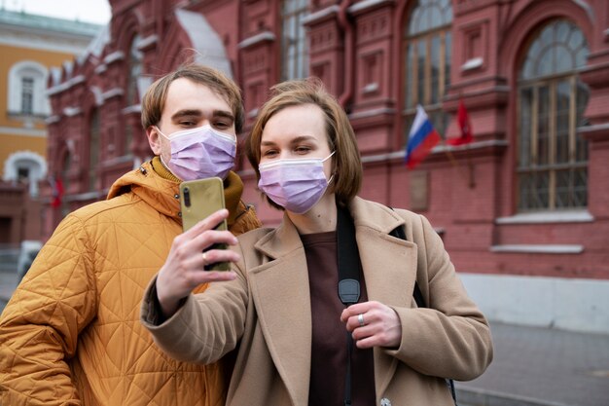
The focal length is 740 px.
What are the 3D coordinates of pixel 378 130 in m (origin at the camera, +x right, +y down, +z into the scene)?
(1.43, -1.39, 14.30)

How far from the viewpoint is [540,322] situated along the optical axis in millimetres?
11383

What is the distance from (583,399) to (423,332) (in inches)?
211

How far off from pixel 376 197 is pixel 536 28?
4.30m

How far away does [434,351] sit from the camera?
2141 millimetres

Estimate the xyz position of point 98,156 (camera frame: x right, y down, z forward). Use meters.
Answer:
(-7.21, -1.64, 26.02)

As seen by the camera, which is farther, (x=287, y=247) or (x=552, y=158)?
(x=552, y=158)

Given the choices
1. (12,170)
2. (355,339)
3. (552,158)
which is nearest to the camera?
(355,339)

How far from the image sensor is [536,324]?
1145 cm

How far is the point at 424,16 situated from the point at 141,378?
12631mm

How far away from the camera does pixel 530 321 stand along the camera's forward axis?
11516mm

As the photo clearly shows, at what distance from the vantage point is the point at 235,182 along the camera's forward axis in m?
2.61

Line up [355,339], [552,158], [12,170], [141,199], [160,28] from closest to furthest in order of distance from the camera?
[355,339], [141,199], [552,158], [160,28], [12,170]

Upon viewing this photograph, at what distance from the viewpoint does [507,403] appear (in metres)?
6.84

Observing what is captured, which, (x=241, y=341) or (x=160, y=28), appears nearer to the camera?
(x=241, y=341)

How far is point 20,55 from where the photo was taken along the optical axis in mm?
42625

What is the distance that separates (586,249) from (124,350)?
385 inches

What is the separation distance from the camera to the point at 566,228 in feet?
36.7

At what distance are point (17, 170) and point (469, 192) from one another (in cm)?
3750

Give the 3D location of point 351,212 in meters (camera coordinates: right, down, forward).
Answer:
(0.16, 0.03, 2.46)

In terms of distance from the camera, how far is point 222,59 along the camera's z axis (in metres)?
18.8

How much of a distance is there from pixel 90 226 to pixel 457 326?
1.18 metres

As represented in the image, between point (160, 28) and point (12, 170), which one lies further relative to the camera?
point (12, 170)
